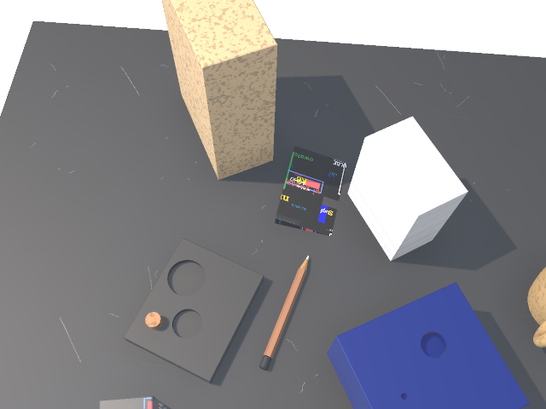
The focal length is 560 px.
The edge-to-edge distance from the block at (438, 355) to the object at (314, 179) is 3.9 inches.
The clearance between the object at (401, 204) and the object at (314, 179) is 0.3 inches.
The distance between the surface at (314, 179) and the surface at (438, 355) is 8.2 inches.
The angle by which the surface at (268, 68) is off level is 90°.
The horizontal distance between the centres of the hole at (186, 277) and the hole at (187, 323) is 1.7 inches.
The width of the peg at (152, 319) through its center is 0.5 inches.
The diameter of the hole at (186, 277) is 1.3 inches.
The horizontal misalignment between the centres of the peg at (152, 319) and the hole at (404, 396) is 8.3 inches.
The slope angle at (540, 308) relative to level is 83°.
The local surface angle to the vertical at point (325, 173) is 78°.
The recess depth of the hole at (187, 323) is 0.2 inches.
